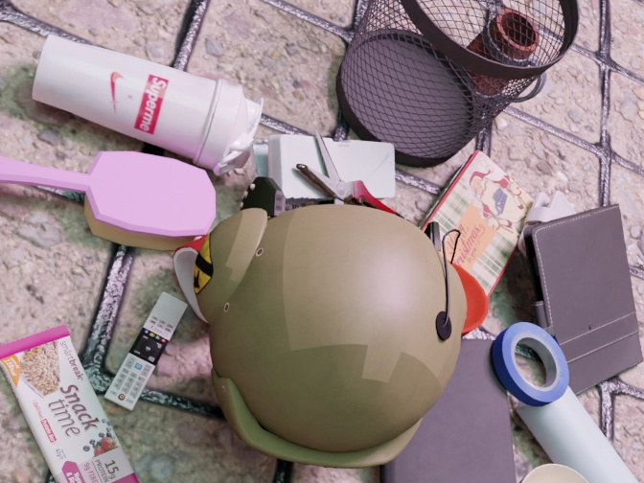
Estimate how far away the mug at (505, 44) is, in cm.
115.8
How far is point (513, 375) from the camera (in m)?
0.942
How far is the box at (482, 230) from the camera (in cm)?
106.1
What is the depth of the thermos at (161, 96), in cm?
90.5
